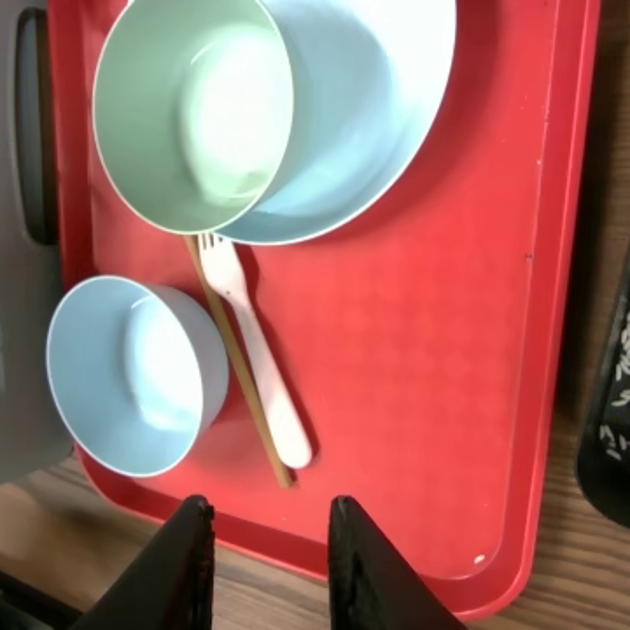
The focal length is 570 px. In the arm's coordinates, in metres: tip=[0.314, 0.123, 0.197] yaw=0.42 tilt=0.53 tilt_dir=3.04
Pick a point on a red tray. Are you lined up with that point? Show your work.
Red tray: at (408, 305)
Spot straight below the gripper: (462, 322)
Gap right in the picture ≈ -0.027 m
Gap up in the picture ≈ 0.006 m
Picture right, in the arm's axes = (cos(yaw), sin(yaw)) = (cos(0.42), sin(0.42)) = (0.913, 0.408)
Picture up, in the arm's axes = (-sin(yaw), cos(yaw)) = (-0.408, 0.913)
Move = gap right × picture right + gap up × picture up = -0.027 × (0.913, 0.408) + 0.006 × (-0.408, 0.913) = (-0.027, -0.006) m
Goal = tip + move = (0.314, 0.123) + (-0.027, -0.006) = (0.287, 0.117) m
Length of the move = √((-0.027)² + (-0.006)²) = 0.028 m
Lined up (within 0.02 m)? 0.028 ≥ 0.02, so no
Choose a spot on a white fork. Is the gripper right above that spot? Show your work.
White fork: at (223, 268)
Spot straight below the gripper: (462, 322)
Gap right in the picture ≈ -0.132 m
Gap up in the picture ≈ 0.021 m
Picture right, in the arm's axes = (cos(yaw), sin(yaw)) = (cos(0.42), sin(0.42)) = (0.913, 0.408)
Picture up, in the arm's axes = (-sin(yaw), cos(yaw)) = (-0.408, 0.913)
Move = gap right × picture right + gap up × picture up = -0.132 × (0.913, 0.408) + 0.021 × (-0.408, 0.913) = (-0.129, -0.035) m
Goal = tip + move = (0.314, 0.123) + (-0.129, -0.035) = (0.185, 0.088) m
Length of the move = √((-0.129)² + (-0.035)²) = 0.134 m
Lined up (within 0.02 m)? 0.134 ≥ 0.02, so no
